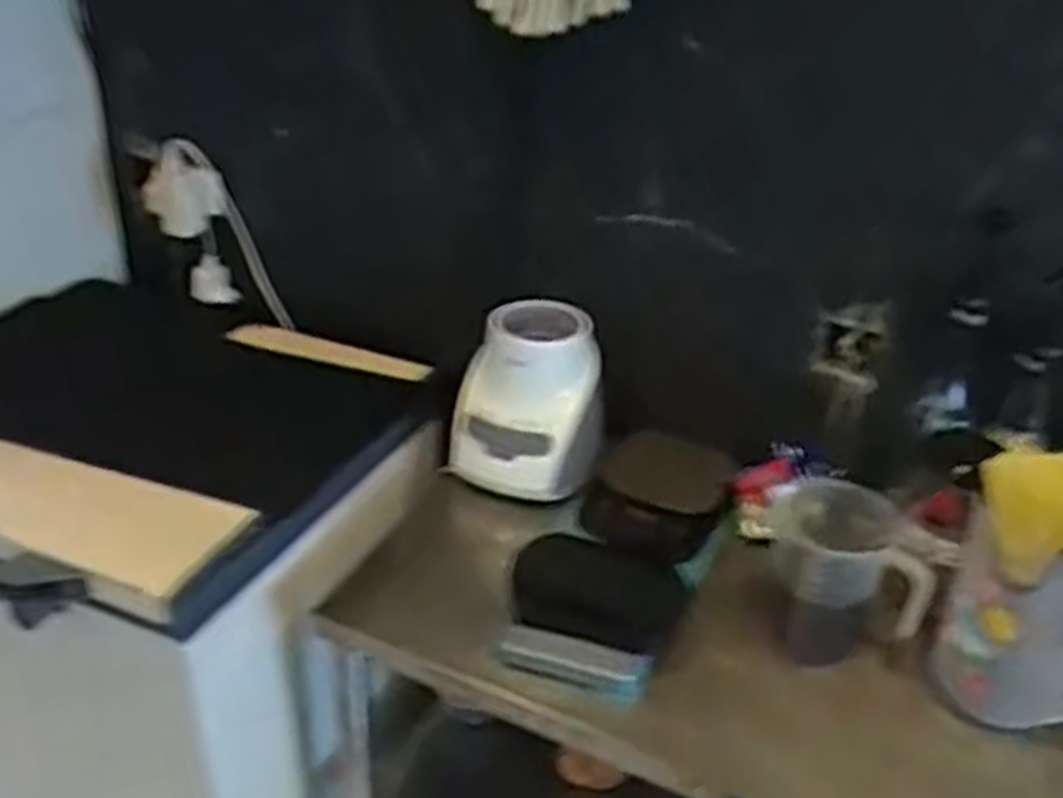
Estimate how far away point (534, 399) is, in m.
1.12
